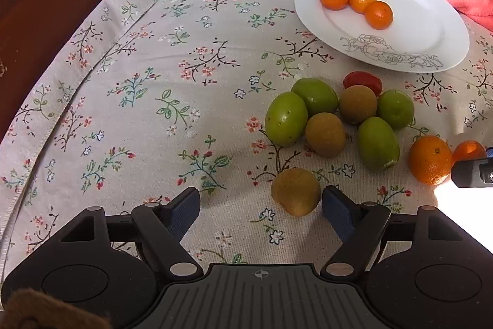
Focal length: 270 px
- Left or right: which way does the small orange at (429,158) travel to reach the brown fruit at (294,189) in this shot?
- left
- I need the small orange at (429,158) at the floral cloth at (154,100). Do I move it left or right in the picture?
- left
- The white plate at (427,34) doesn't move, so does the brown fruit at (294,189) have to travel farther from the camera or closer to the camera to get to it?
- farther
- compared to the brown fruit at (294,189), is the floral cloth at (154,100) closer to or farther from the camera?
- farther
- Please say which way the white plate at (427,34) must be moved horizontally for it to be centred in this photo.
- left
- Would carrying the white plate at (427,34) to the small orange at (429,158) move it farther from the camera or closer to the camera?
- closer
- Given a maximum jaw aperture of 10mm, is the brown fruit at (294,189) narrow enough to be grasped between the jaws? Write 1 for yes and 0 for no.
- 0
